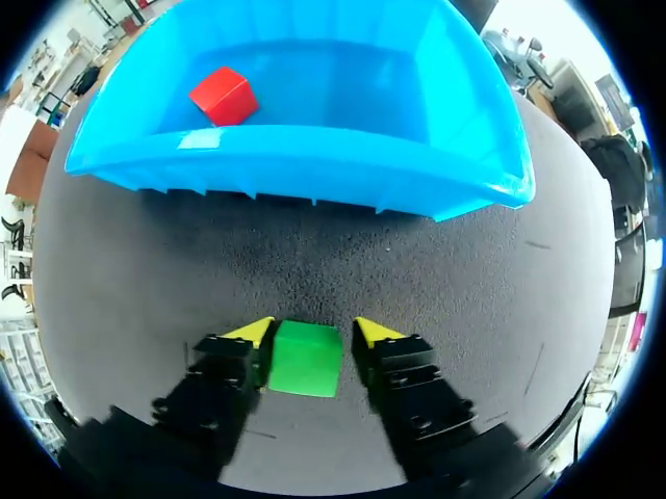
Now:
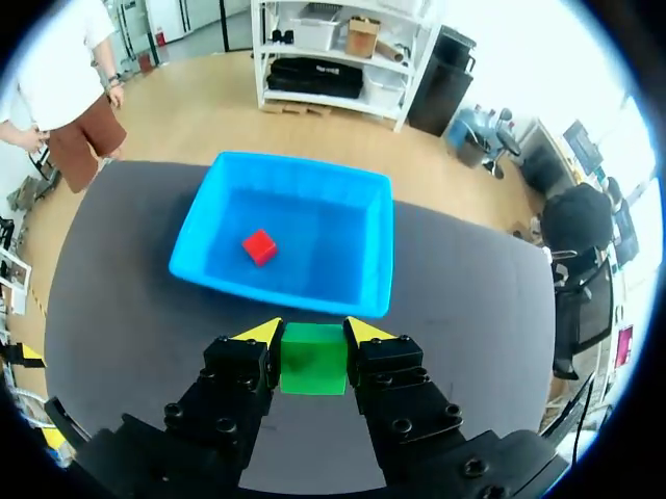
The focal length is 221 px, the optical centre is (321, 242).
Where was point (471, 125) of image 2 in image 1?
[500, 47]
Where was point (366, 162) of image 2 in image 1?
hidden
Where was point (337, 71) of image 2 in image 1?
out of view
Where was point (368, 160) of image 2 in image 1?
hidden
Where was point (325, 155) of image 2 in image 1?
hidden
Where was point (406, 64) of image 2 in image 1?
out of view
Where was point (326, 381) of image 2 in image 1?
moved
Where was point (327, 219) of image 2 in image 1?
[345, 62]
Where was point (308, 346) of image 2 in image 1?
moved
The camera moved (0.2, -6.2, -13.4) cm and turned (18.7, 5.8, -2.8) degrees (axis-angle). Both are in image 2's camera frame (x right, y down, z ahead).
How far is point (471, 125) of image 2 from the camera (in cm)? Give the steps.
In image 1: (500, 47)
Lens distortion: too large to triangulate
Depth ≈ 130.2 cm
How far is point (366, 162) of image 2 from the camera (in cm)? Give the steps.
In image 1: hidden, so can't triangulate
Depth ≈ 132.0 cm
